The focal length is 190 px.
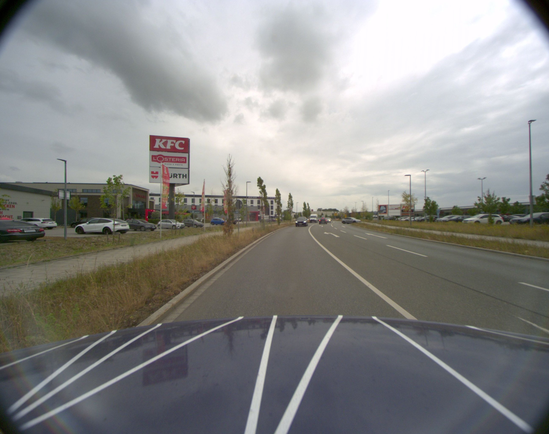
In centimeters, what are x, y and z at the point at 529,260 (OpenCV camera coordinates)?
(956, 156, 725)

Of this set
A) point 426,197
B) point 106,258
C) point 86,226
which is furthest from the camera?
point 426,197

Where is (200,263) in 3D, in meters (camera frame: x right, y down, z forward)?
(-2.53, 1.50, 6.48)

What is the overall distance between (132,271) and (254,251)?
4.96m

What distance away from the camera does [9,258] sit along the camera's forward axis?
10.4 m

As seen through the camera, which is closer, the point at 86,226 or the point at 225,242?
the point at 225,242

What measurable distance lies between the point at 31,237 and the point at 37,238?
275 millimetres

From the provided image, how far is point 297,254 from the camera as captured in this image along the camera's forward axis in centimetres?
875

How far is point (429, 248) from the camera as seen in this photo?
10.4 metres

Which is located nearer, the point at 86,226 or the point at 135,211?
the point at 86,226

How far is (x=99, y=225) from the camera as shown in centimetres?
1856

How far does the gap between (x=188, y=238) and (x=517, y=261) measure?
1756 cm

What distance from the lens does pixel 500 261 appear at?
24.6ft

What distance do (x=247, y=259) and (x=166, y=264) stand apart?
283 centimetres

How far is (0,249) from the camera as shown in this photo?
10.7 meters

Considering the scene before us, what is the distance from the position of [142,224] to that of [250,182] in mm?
15630

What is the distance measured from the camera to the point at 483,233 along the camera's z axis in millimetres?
15665

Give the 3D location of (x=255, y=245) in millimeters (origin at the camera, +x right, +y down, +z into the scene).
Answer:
(-1208, 1568, 11563)

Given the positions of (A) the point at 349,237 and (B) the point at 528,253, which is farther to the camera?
(A) the point at 349,237

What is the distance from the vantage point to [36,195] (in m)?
29.8

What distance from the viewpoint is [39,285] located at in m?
4.67

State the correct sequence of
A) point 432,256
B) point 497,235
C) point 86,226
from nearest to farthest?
1. point 432,256
2. point 497,235
3. point 86,226

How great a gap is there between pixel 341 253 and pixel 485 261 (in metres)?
5.27
